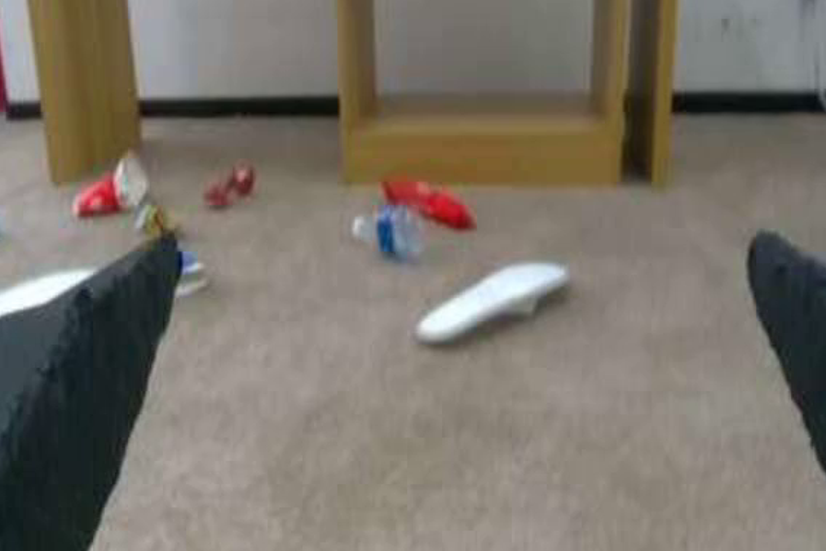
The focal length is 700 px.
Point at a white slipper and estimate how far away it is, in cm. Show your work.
Pixel: (511, 290)
Endpoints: (417, 324), (567, 273)
Span in the image = sqrt((567 - 417)^2 + (324 - 273)^2) = 158 px
Real span ≈ 22.0 cm
Depth = focal length * real span / span in the image = 700 * 22.0 / 158 = 97.5 cm
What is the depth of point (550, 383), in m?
0.806
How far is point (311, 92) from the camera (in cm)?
207.6
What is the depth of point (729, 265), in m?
1.068
